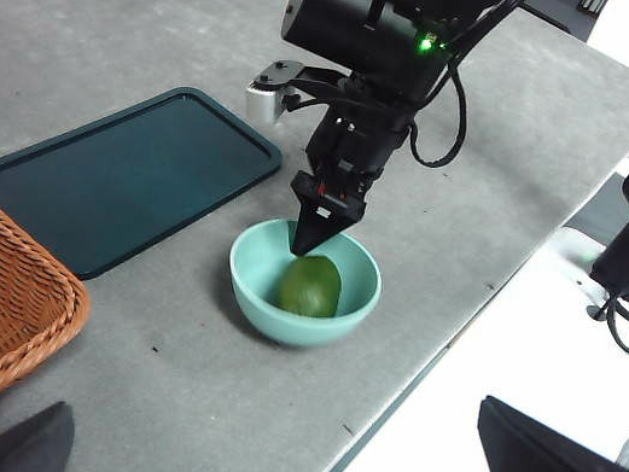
Prompt: Fingertips: closer than 40 centimeters to the teal bowl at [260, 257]? (yes/no)
Response: yes

Prompt: Can you confirm the dark tray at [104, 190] lies to the right of the end effector? (yes/no)
Response: no

Prompt: How far does the brown woven wicker basket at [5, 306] sit to either side of the jaws? Answer in a sentence.
Response: The arm's lateral step to align the jaws with the brown woven wicker basket is 20.4 centimeters left.

